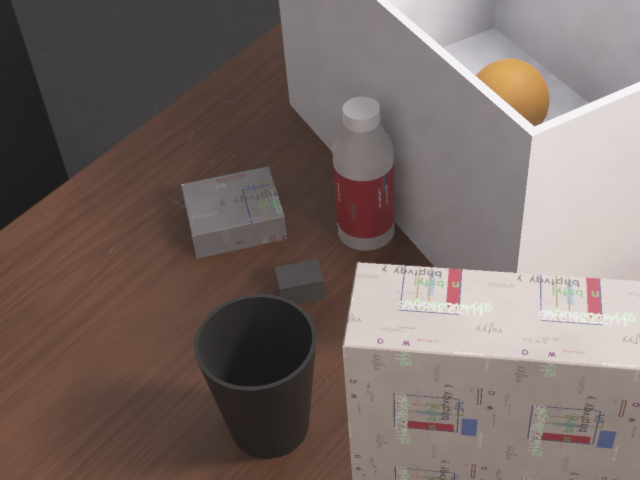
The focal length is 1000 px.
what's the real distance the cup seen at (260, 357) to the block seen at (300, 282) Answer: 9.9cm
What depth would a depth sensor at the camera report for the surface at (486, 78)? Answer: 93.2cm
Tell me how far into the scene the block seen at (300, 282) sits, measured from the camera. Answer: 83.3cm
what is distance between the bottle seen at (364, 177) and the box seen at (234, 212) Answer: 13.2cm
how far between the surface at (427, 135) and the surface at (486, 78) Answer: 18.1cm
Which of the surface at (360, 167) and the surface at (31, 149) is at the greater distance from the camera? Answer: The surface at (31, 149)
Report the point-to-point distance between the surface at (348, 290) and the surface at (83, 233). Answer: 25.8cm
